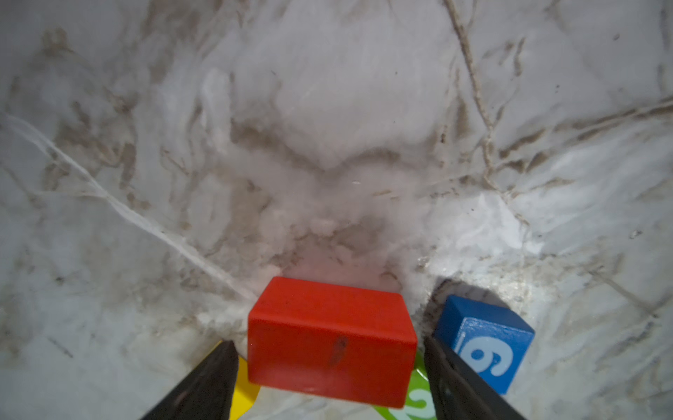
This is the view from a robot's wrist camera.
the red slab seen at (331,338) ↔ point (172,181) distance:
9 centimeters
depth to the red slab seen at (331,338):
8 centimeters
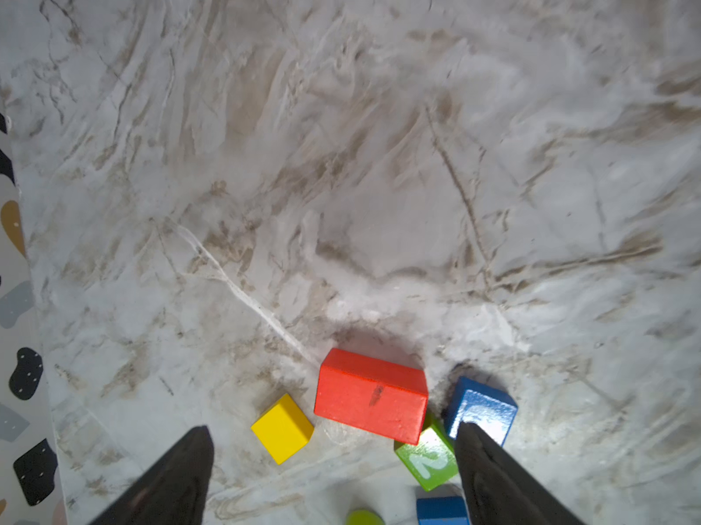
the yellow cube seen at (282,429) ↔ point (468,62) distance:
23 centimeters
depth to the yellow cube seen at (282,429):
19 centimeters
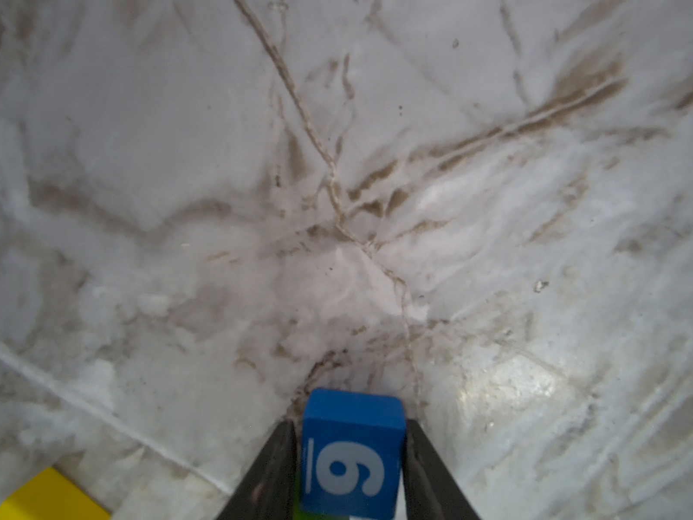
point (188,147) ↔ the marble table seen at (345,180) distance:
5 centimeters
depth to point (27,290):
11 centimeters
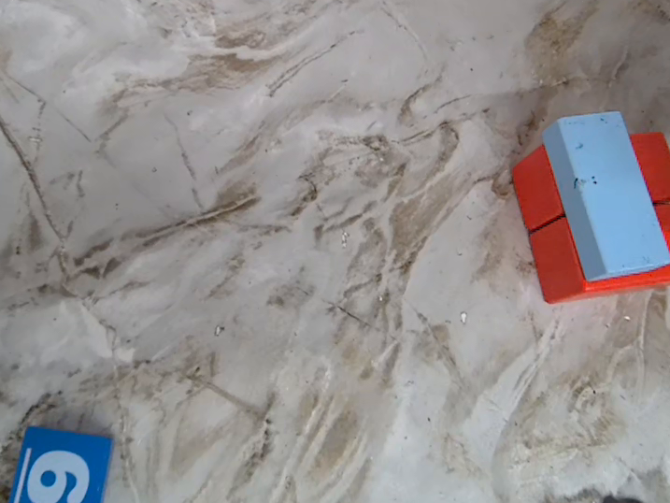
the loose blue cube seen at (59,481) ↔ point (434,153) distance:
20 centimeters
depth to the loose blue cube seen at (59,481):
22 centimeters
